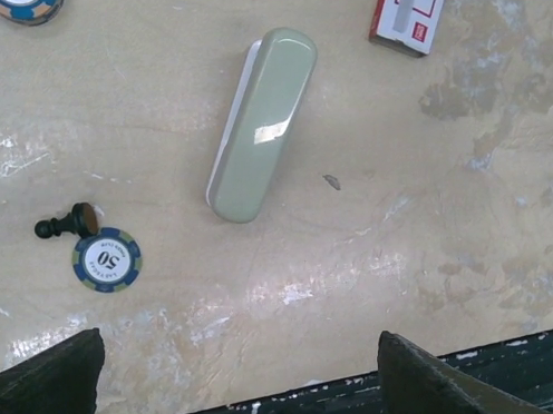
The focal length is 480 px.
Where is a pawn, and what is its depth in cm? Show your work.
Location: (79, 223)
Edge pixels: (37, 235), (96, 215)
Apparent size = √((96 − 37)² + (235 − 215)²) = 62 px
True size ≈ 3.5 cm
Depth = focal length × true size ÷ apparent size = 480 × 3.5 ÷ 62 = 27.1 cm
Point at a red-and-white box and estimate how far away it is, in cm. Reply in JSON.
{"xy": [407, 37], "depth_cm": 29.3}
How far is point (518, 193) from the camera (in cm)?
35.0
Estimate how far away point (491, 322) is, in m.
0.369
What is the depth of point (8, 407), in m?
0.091
